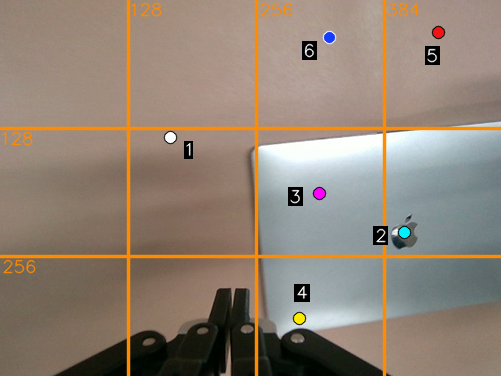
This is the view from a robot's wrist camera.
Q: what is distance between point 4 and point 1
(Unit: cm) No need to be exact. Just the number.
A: 24
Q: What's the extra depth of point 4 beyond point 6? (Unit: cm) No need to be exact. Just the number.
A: 6
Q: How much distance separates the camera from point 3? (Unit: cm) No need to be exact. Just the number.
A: 30
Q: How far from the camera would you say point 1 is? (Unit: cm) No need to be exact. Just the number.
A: 28
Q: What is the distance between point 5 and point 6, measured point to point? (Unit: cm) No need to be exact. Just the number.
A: 11
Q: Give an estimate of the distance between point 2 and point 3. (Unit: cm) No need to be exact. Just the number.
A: 11
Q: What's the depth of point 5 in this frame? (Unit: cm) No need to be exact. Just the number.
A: 28
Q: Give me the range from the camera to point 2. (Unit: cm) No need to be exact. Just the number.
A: 32
